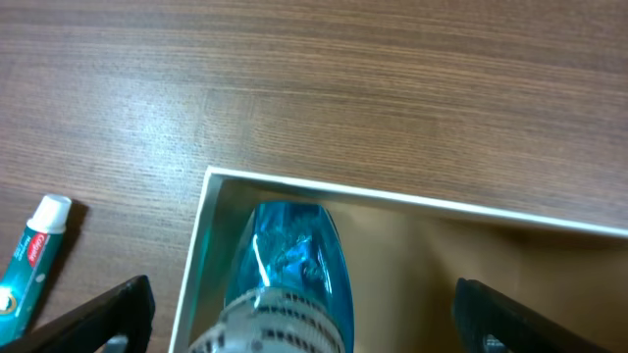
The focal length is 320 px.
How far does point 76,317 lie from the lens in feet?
0.22

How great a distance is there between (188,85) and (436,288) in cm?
23.0

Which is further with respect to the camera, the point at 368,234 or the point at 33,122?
the point at 33,122

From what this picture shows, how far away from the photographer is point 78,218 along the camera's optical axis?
0.765ft

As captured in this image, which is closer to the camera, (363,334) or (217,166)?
(363,334)

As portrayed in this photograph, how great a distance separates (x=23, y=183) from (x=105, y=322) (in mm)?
241

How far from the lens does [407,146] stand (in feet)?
0.74

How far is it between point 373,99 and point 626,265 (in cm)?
16.2

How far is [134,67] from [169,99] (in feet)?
0.13

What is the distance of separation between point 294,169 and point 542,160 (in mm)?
173

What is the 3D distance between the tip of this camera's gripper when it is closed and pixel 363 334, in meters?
0.14

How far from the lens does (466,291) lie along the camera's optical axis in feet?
0.29

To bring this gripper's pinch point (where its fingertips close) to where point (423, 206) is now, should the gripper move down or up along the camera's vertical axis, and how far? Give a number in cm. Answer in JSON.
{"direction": "up", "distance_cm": 2.2}

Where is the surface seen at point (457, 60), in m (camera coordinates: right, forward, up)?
(0.107, 0.232, 0.085)

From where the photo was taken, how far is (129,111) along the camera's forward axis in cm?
24.1

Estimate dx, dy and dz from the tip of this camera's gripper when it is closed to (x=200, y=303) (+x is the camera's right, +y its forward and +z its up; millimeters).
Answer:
(-45, 35, -18)

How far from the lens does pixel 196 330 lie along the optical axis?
0.426 feet

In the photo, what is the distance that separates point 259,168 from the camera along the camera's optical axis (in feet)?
0.75

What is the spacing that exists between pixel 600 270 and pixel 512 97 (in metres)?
0.13

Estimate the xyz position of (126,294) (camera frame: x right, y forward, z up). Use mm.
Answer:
(-47, 80, -30)

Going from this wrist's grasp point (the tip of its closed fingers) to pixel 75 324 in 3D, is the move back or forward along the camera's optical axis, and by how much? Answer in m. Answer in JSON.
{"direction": "back", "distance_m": 0.031}

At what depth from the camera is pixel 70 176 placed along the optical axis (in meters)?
0.24

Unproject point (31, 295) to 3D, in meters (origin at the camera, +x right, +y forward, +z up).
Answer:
(-0.192, 0.217, -0.082)

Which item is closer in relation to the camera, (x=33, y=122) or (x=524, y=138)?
(x=524, y=138)

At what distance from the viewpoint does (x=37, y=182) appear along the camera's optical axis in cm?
23.8
